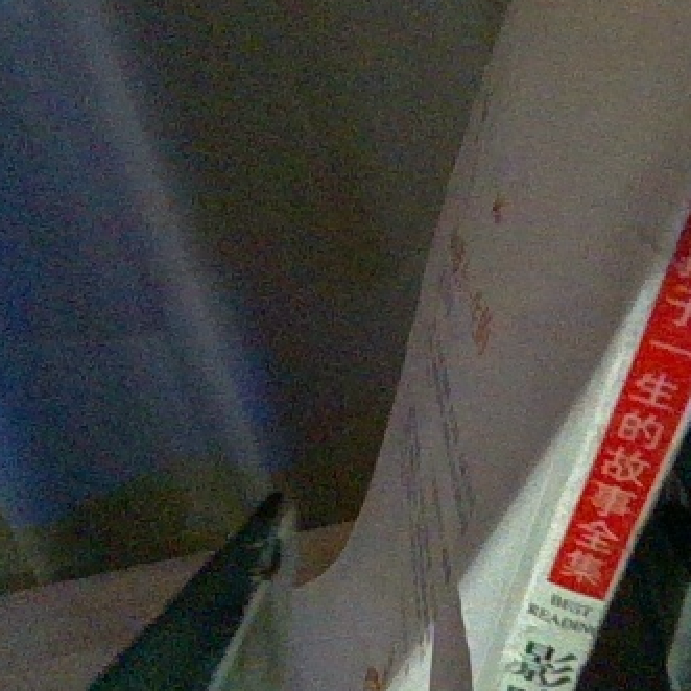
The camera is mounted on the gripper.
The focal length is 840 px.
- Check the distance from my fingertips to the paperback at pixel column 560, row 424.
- roughly 2.8 centimetres
